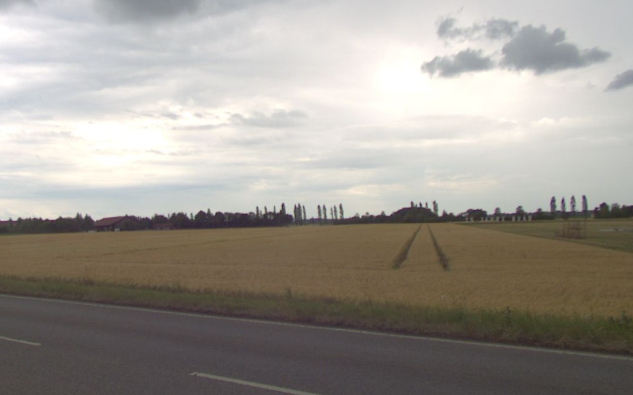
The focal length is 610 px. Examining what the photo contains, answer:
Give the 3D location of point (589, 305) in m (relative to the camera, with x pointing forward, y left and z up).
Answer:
(13.99, -5.63, -2.23)

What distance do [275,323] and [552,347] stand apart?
4.19 meters

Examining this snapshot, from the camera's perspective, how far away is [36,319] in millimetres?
10620

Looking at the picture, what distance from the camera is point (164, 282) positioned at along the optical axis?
18386 mm

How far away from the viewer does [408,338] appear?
901 centimetres

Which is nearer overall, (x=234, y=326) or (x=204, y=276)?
(x=234, y=326)

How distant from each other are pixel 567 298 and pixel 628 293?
1701mm

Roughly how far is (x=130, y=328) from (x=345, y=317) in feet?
11.9

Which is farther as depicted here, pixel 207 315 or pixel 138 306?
pixel 138 306

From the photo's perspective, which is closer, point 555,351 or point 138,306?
point 555,351

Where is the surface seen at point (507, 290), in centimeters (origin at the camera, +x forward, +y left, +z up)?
(1658, -473, -231)

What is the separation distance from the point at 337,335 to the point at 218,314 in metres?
3.22

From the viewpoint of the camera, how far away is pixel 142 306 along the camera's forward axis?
12.9 meters

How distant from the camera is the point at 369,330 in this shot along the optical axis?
9.88 m

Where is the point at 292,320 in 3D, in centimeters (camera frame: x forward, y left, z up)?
(1074, 44, -210)

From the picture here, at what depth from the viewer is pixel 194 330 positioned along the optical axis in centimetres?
961

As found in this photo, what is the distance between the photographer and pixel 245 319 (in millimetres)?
11250

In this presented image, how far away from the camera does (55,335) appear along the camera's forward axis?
891 cm

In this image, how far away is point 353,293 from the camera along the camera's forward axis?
609 inches

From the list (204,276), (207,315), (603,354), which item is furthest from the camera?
(204,276)

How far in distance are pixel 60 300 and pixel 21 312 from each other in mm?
2440

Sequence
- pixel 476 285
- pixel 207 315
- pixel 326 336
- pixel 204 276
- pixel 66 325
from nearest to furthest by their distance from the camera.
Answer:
pixel 326 336 < pixel 66 325 < pixel 207 315 < pixel 476 285 < pixel 204 276

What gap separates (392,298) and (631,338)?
21.9ft
